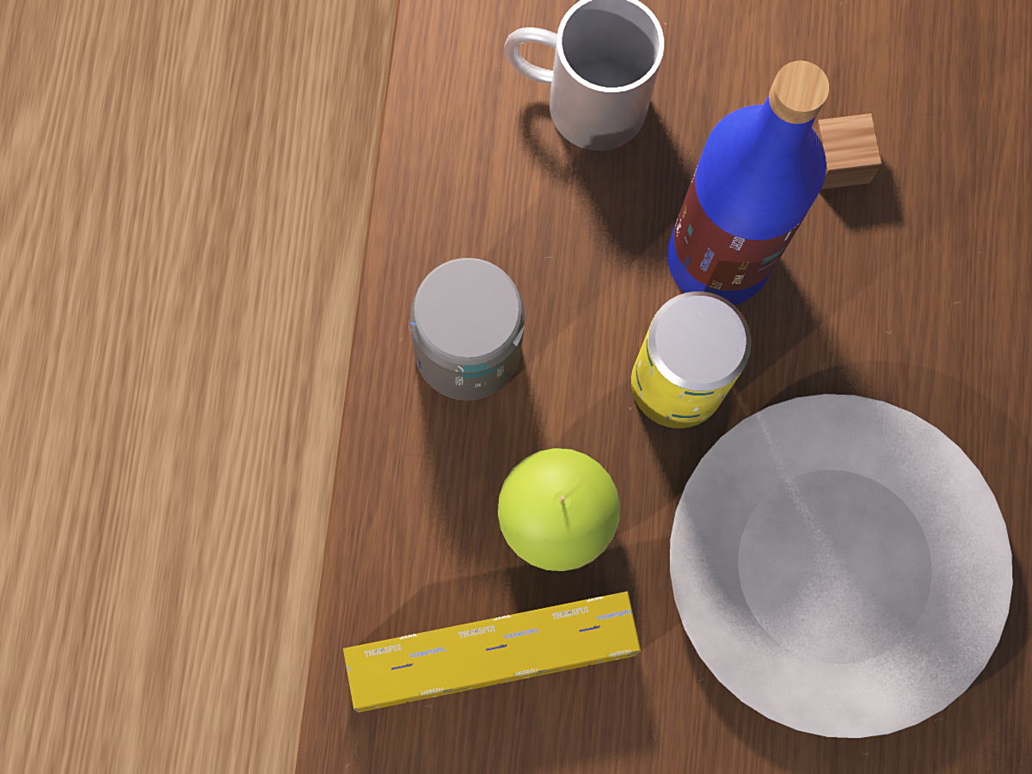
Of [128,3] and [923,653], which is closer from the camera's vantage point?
[923,653]

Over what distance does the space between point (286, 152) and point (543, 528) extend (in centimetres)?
111.0

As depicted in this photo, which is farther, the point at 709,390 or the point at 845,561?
the point at 845,561

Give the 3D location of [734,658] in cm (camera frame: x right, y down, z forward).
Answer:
(14.7, 18.2, 112.0)

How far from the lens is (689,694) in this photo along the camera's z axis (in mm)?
1130

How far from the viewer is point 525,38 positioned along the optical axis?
1.143 meters

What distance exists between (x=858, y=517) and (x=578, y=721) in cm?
24.0

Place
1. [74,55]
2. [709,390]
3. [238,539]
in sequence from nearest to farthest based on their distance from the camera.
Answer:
1. [709,390]
2. [238,539]
3. [74,55]

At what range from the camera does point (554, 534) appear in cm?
108.1

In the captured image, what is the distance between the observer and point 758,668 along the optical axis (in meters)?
1.122

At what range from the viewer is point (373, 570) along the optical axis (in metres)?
1.143

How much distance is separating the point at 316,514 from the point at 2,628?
1.260ft

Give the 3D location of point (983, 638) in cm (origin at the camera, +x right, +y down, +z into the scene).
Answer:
(31.5, 17.0, 112.4)

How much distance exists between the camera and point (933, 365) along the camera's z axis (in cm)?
118.9

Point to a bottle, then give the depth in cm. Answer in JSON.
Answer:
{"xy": [752, 189], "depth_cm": 99.5}

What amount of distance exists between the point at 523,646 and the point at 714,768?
0.158 m

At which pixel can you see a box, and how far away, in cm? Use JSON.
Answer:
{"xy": [491, 652], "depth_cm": 108.7}

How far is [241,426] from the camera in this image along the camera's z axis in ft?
6.548

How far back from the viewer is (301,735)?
1.116 m
